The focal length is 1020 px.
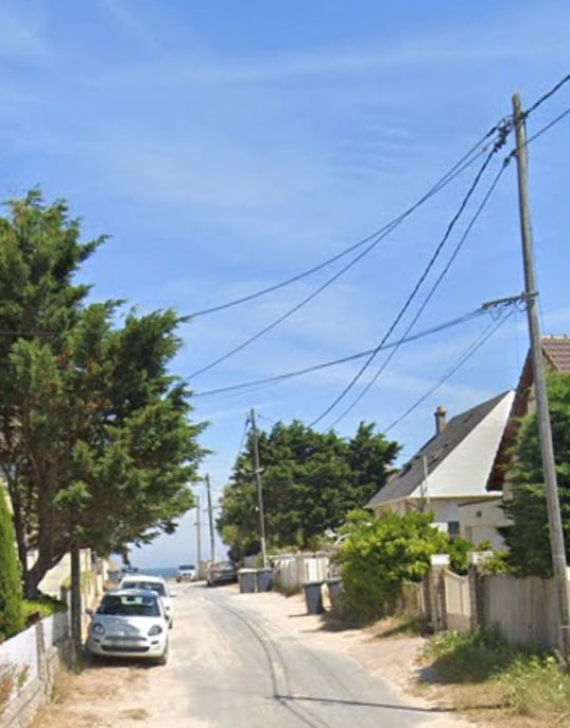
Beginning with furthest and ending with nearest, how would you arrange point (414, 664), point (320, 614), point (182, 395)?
point (320, 614)
point (182, 395)
point (414, 664)

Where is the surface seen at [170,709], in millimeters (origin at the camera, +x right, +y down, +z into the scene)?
(-1934, 5802, 16562)

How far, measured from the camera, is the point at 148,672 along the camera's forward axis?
21417 millimetres

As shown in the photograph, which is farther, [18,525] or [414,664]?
[18,525]

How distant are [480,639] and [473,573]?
6.20ft

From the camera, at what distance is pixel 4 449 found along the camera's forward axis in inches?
985

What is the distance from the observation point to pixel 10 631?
1966 centimetres

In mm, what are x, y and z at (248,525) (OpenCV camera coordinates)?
(-2625, 11876, 73391)

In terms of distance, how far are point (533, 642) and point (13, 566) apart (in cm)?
1041

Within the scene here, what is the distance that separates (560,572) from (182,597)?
40.1m

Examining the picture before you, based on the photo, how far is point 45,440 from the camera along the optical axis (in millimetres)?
23089

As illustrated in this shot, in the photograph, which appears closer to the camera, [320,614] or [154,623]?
[154,623]

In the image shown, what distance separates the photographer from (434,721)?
14.7m

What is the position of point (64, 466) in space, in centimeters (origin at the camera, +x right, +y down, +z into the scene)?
(-515, 244, 2387)

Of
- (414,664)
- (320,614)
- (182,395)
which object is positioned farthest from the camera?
(320,614)

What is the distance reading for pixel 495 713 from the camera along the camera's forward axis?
47.9 ft

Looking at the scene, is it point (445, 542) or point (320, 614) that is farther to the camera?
point (320, 614)

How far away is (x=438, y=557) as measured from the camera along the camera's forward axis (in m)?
26.9

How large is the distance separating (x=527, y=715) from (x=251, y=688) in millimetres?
6245

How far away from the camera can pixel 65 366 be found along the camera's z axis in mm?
23639

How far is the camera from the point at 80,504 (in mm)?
22303

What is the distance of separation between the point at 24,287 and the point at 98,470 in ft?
14.8

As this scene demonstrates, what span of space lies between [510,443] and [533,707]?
11.6 metres
